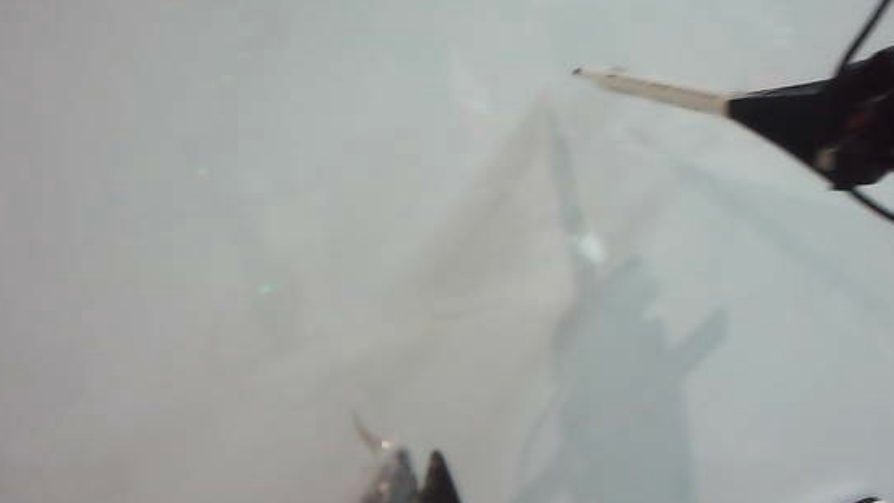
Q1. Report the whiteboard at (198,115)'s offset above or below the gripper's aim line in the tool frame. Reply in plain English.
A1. Shift 4.6 inches down.

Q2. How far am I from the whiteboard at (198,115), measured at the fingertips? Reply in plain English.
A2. Estimated at 17.0 inches.

